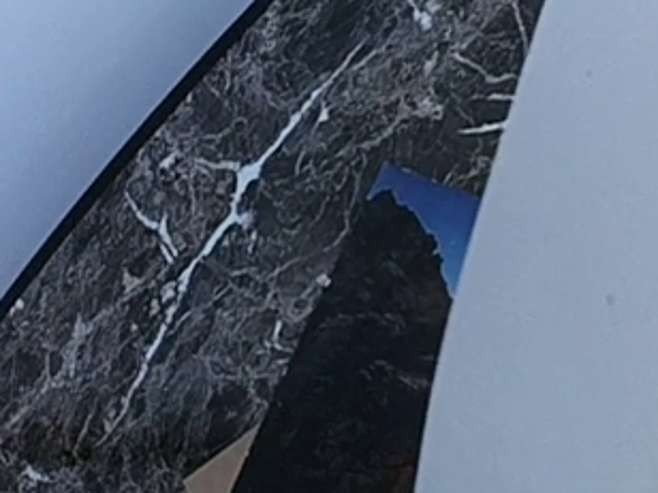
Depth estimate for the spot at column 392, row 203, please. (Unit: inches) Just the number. 14.6
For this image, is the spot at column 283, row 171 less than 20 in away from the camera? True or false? true
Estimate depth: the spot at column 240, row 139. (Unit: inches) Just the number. 17.1
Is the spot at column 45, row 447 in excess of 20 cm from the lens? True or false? true
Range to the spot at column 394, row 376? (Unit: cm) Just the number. 34.7
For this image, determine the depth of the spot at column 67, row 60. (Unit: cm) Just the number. 43.3
